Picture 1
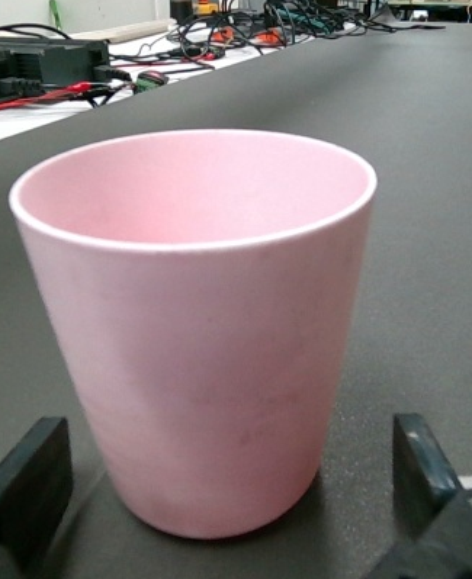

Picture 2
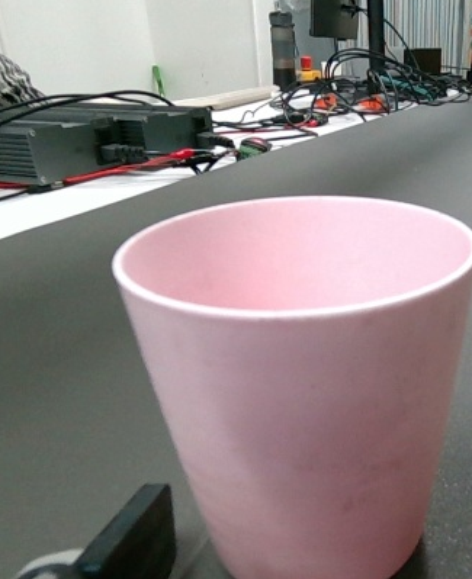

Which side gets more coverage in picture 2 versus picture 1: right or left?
left

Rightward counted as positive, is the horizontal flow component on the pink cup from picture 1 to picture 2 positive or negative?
positive

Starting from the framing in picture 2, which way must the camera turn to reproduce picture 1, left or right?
right

